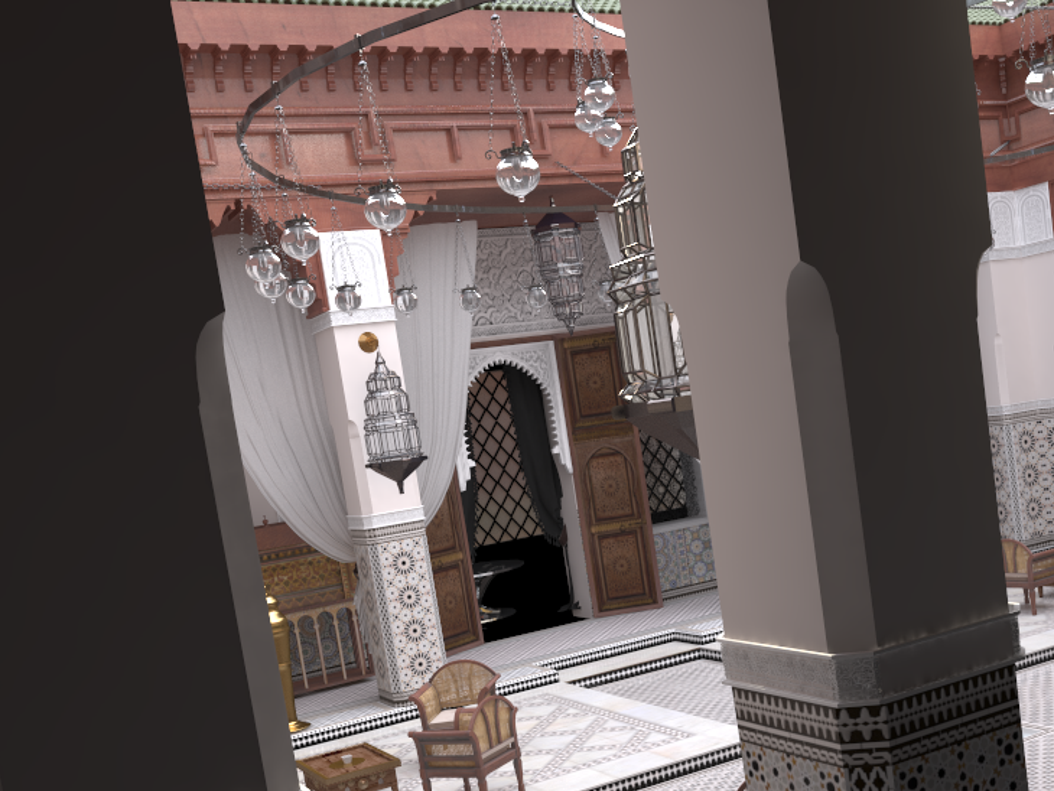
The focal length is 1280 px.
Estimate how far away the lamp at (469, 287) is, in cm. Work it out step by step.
Opposite edges: (456, 218), (477, 310)
Actual size ~ 32.0 cm
Size in the image = sqrt((477 - 456)**2 + (310 - 218)**2) = 94 px
Distance from the camera = focal length * actual size / size in the image = 1280 * 32.0 / 94 = 435.7 cm
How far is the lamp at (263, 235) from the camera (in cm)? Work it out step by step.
Opposite edges: (245, 157), (278, 298)
Actual size ~ 36.1 cm
Size in the image = sqrt((278 - 245)**2 + (298 - 157)**2) = 145 px
Distance from the camera = focal length * actual size / size in the image = 1280 * 36.1 / 145 = 318.7 cm
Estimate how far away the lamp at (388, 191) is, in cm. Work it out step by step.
Opposite edges: (364, 49), (373, 225)
Actual size ~ 33.0 cm
Size in the image = sqrt((373 - 364)**2 + (225 - 49)**2) = 176 px
Distance from the camera = focal length * actual size / size in the image = 1280 * 33.0 / 176 = 240.0 cm
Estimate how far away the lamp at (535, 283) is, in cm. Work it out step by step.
Opposite edges: (524, 213), (538, 311)
Actual size ~ 35.5 cm
Size in the image = sqrt((538 - 524)**2 + (311 - 213)**2) = 99 px
Distance from the camera = focal length * actual size / size in the image = 1280 * 35.5 / 99 = 459.0 cm
